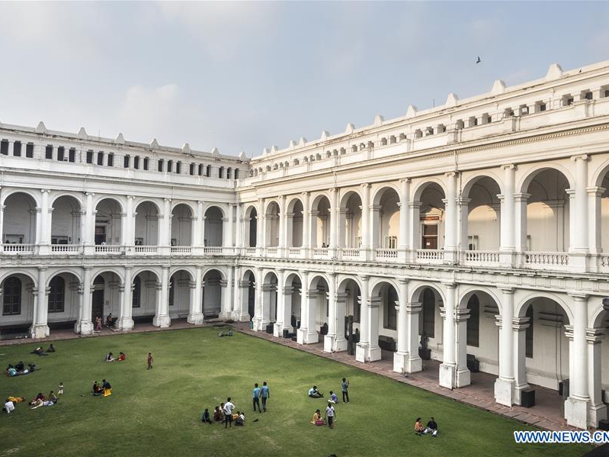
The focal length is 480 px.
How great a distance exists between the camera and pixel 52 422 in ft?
66.0

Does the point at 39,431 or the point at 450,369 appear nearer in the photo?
the point at 39,431

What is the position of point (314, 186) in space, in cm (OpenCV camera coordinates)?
(76, -325, 3722)

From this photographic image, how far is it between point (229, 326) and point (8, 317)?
18156 millimetres

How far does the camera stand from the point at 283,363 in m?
31.1

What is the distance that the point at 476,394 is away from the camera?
25.5 metres

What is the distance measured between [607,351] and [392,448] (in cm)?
1354

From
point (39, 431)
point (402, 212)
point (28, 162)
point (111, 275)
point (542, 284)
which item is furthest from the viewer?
point (111, 275)

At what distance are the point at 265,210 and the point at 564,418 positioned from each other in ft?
92.7

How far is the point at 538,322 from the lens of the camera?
90.1 feet

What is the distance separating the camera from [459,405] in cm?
2379

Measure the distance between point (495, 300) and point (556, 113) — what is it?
958 centimetres

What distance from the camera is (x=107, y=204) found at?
143 ft

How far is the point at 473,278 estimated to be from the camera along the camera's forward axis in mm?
25905

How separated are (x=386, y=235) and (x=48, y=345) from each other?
26.0 m

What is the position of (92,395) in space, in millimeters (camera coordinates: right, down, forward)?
(-10585, 8337, 23650)

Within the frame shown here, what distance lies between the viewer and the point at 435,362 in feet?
106

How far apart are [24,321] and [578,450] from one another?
130 feet

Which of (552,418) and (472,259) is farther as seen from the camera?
(472,259)

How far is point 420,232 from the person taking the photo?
33677 mm

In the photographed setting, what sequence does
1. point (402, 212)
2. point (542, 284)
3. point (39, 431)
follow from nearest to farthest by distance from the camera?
1. point (39, 431)
2. point (542, 284)
3. point (402, 212)

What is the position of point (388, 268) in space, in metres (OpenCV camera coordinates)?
(5.33, 2.52, 30.66)

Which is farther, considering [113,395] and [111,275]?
[111,275]
